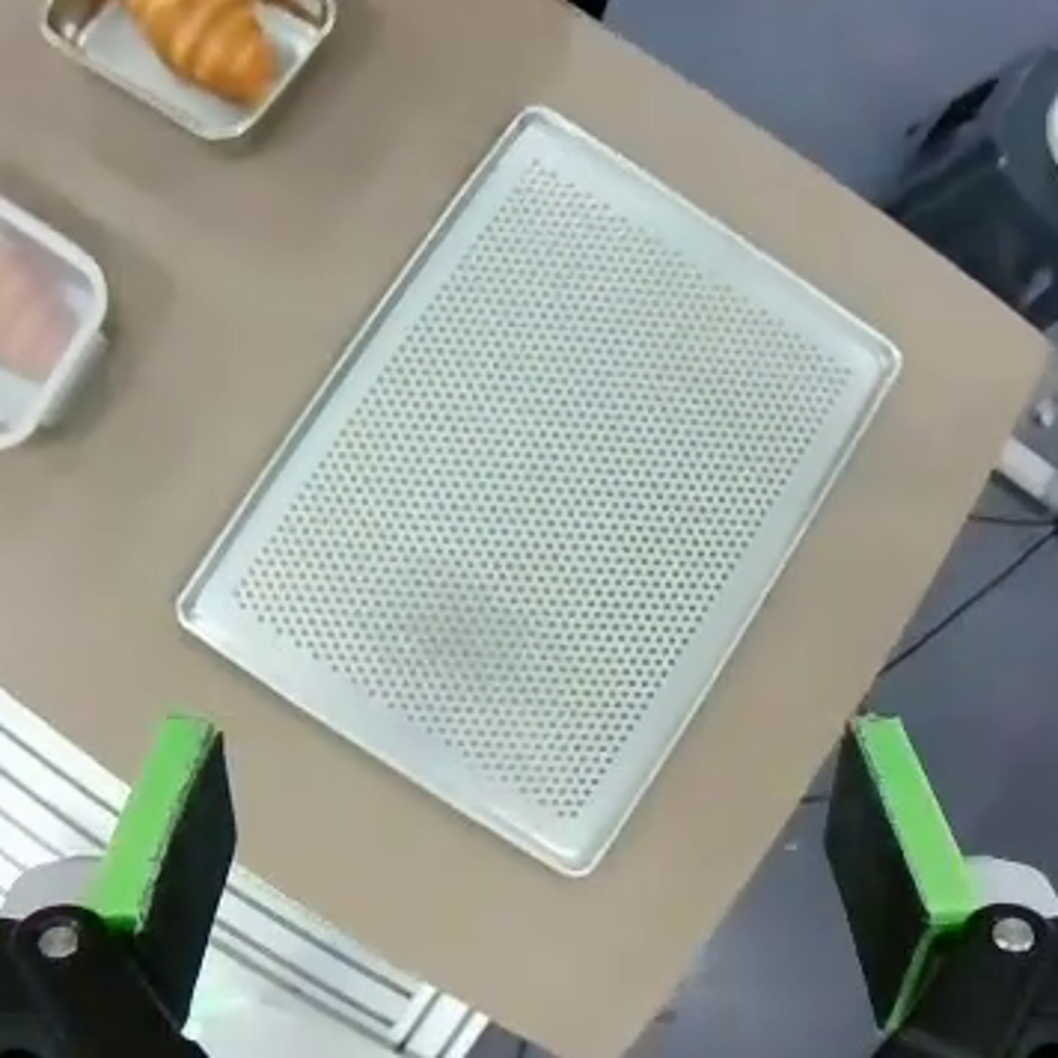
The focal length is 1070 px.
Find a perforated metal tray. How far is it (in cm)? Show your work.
Pixel: (527, 518)
Edge pixels: (373, 753), (724, 226)
Apparent span = sqrt((724 - 373)**2 + (753 - 226)**2) = 633 px
True span ~ 41.0 cm
Depth = focal length * true span / apparent span = 1070 * 41.0 / 633 = 69.3 cm
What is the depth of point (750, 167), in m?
0.711
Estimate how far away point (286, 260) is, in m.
0.681
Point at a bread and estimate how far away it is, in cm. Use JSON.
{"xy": [188, 7], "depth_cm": 64.6}
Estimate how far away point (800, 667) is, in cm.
67.3
